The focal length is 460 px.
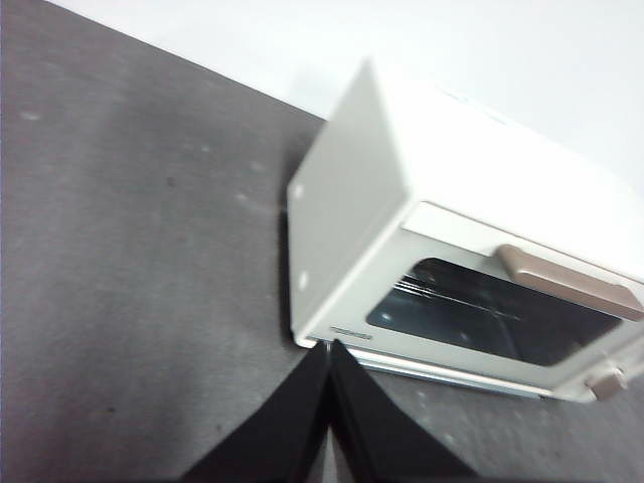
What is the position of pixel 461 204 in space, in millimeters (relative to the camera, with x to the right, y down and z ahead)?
(81, -23, 283)

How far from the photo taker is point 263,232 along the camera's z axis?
49.4 cm

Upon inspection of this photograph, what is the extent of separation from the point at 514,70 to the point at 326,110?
0.302 metres

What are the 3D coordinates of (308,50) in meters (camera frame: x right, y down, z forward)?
(-0.032, -0.285, 0.682)

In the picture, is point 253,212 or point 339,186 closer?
point 339,186

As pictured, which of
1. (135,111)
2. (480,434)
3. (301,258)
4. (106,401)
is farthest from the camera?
(135,111)

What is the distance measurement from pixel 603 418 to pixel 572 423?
0.225 ft

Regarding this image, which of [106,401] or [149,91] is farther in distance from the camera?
[149,91]

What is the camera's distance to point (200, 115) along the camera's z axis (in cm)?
59.2

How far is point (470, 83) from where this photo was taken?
28.83 inches

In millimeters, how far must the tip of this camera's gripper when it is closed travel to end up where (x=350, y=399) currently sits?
37

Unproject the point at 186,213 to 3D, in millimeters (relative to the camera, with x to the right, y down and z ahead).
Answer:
(-144, -28, 460)

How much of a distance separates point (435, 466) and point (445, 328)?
0.421 m

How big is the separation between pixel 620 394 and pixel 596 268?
0.391 metres

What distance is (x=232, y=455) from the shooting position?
73 mm

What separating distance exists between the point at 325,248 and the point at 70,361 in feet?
0.645

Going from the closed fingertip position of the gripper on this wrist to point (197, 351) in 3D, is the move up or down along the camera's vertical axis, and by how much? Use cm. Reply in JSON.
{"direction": "down", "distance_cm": 5.7}

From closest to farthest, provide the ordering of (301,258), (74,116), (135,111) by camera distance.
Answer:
(301,258) → (74,116) → (135,111)

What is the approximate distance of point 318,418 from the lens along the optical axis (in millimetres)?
97

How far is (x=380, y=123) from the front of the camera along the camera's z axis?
1.121 ft

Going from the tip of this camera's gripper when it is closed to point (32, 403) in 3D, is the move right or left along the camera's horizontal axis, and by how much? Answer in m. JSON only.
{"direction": "left", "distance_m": 0.185}

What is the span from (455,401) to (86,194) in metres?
0.404

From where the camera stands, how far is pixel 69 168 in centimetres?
42.6

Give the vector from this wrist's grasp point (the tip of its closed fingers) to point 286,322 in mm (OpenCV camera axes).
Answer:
(-41, 45, 302)

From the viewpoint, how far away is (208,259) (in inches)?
17.01

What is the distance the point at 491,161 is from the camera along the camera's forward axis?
35.8cm
